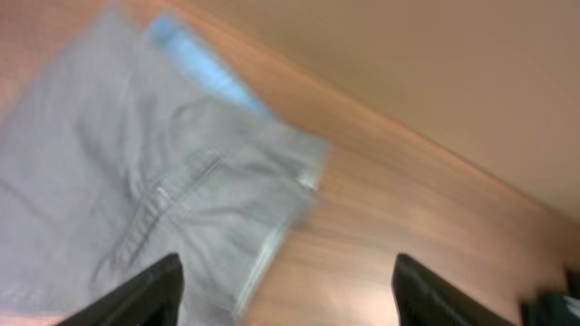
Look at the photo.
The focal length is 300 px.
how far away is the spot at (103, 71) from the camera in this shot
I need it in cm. The depth is 22.9 cm.
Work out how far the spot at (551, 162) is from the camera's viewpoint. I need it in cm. It's roughly 51.3 cm from the lens.
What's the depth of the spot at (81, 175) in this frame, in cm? Estimated at 21.4 cm.
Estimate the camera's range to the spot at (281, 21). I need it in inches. Looks like 14.8 in.
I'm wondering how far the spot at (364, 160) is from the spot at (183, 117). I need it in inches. Somewhere around 11.5 in.
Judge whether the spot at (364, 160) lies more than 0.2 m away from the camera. Yes
